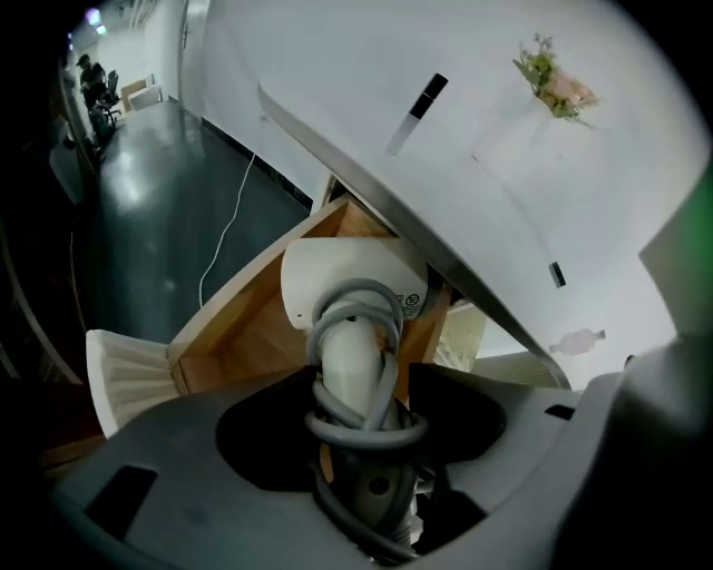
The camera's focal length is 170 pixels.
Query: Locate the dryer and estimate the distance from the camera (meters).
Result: (348, 293), 0.099 meters
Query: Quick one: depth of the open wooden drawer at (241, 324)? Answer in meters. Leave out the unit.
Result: 0.182
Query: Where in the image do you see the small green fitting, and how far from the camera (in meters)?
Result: Not in the image
